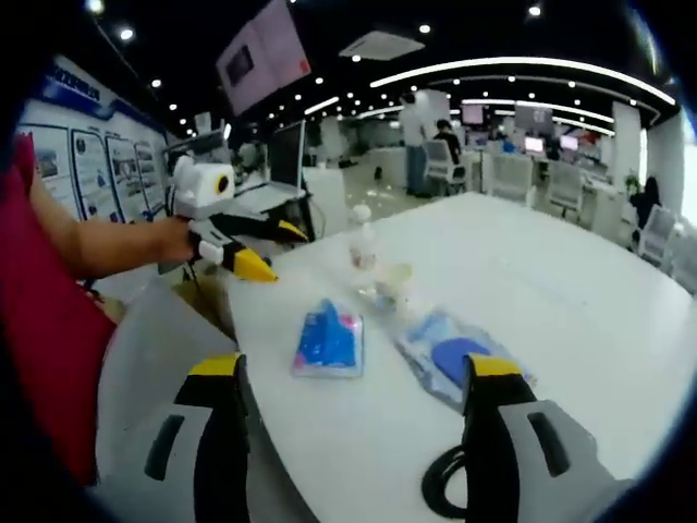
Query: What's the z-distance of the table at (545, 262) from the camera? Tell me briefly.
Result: About 46.9 cm from the camera.
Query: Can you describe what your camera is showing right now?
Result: I'm looking through a wide, curved view at a white table in a large office, with a blue packet, a bag holding something blue, a bottle and a black loop on it. On the left, a person in red is holding a gripper with yellow tips, and two more yellow-tipped jaws reach in from the bottom of the view. Desks, chairs and a few people are in the background under a dark ceiling with bright lights.
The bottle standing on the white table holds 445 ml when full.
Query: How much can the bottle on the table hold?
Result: 445 ml
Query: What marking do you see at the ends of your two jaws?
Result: Each jaw has a yellow tip that stands out from its black and grey body.
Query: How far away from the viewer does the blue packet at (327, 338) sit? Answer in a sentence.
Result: The blue packet at (327, 338) sits about 33.4 cm away.
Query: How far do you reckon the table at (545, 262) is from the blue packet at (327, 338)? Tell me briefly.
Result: 58.9 cm
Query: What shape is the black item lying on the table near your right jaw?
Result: It looks like a rounded loop or ring.
